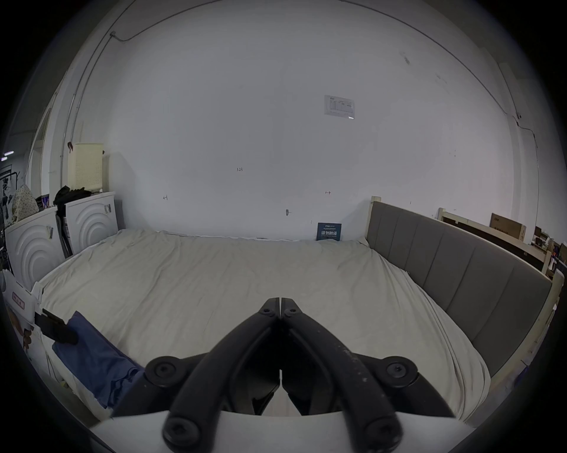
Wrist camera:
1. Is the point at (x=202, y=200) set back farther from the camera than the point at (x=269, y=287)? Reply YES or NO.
YES
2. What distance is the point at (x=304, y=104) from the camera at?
94.3 cm, roughly.
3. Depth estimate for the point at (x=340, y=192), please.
The point at (x=340, y=192) sits about 111.0 cm away.
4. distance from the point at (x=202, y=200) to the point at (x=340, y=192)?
~99.1 cm
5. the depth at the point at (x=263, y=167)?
I'd estimate 106.7 cm.
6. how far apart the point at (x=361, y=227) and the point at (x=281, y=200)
Roughly 62.7 cm.
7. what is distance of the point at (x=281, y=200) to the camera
I'd estimate 112.7 cm.
